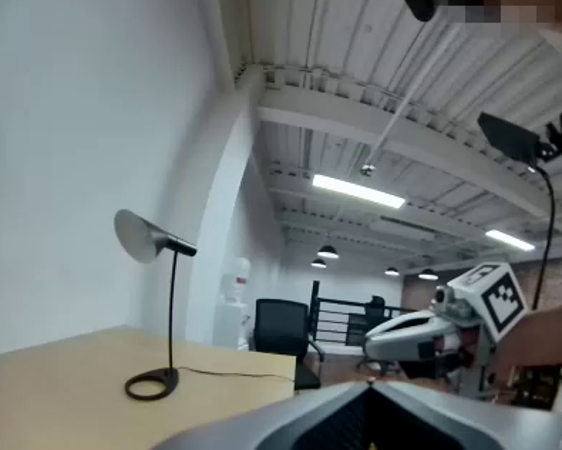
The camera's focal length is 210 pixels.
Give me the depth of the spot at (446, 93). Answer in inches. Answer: Roughly 55.7 in.
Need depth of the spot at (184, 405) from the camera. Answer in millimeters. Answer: Estimated at 458 mm.
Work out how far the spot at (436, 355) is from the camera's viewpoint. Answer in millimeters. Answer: I'd estimate 155 mm.
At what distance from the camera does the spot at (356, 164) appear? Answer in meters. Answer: Its depth is about 2.912 m.
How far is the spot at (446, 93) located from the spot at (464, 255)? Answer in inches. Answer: It comes to 156.5 in.
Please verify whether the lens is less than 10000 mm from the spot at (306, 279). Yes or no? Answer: Yes.
